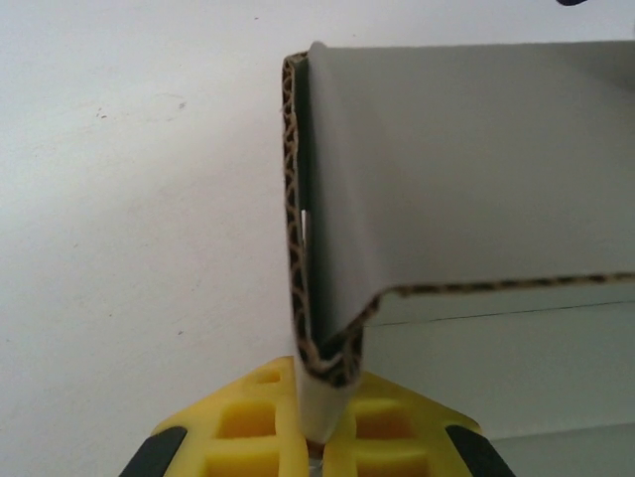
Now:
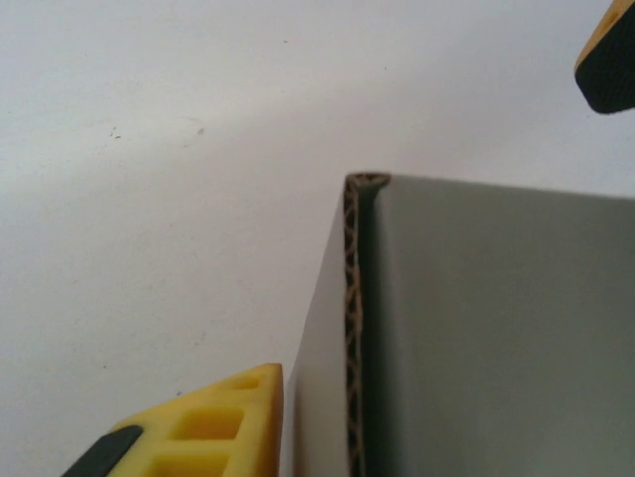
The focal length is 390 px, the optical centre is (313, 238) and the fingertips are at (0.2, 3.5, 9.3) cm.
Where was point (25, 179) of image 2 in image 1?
[21, 160]
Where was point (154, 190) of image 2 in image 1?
[142, 160]
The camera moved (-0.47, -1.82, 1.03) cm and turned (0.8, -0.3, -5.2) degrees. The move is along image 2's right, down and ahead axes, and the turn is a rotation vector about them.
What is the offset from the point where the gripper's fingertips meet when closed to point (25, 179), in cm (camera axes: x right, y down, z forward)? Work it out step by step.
Match in image 1: (21, 160)
Lens distortion: small
Corrected for the turn = (21, 160) rotated by (-0.8, 0.3, 5.2) degrees = (33, 140)
Disparity in y = 140 − 179 = -39 px
Pixels from centre = 140 − 238 = -98 px
Depth = (focal length × move down − pixels from centre × move ahead) ÷ disparity = (390 × (-1.82) − (-98) × 1.03) ÷ (-39) = (-709.8 − (-100.94)) ÷ (-39) = -608.86 ÷ (-39) = 15.6 cm
Right of the camera ≈ -11.7 cm
Down from the camera ≈ -2.4 cm
Offset = (right, down, depth) − fingertips = (-11.7, -2.4, 15.6) − (0.2, 3.5, 9.3) = (-11.9, -5.9, 6.3) cm
Would the fingertips close on that exact spot? no
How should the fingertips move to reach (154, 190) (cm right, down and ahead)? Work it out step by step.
Match in image 1: (142, 160)
Lens distortion: small
Corrected for the turn = (142, 160) rotated by (-0.8, 0.3, 5.2) degrees = (152, 151)
Disparity in y = 151 − 190 = -39 px
Pixels from centre = 151 − 238 = -87 px
Depth = (focal length × move down − pixels from centre × move ahead) ÷ disparity = (390 × (-1.82) − (-87) × 1.03) ÷ (-39) = (-709.8 − (-89.61)) ÷ (-39) = -620.19 ÷ (-39) = 15.9 cm
Right of the camera = (x − centre x) × depth ÷ focal length = (154 − 313) × 15.9 ÷ 390 = -6.5 cm
Down from the camera = (y − centre y) × depth ÷ focal length = (190 − 238) × 15.9 ÷ 390 = -2.0 cm
Offset = (right, down, depth) − fingertips = (-6.5, -2.0, 15.9) − (0.2, 3.5, 9.3) = (-6.7, -5.5, 6.6) cm
Would the fingertips close on that exact spot? no
